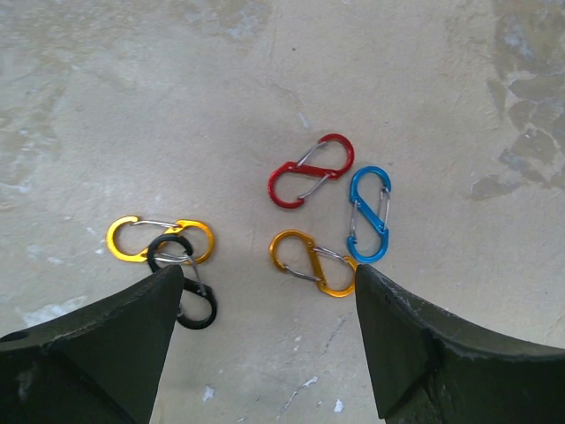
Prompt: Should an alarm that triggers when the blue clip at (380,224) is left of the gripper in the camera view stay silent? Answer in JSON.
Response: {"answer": "yes"}

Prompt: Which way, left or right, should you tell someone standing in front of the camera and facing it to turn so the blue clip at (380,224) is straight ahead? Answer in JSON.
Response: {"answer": "left"}

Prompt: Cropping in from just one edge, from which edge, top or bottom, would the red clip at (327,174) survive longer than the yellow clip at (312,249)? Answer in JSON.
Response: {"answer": "bottom"}

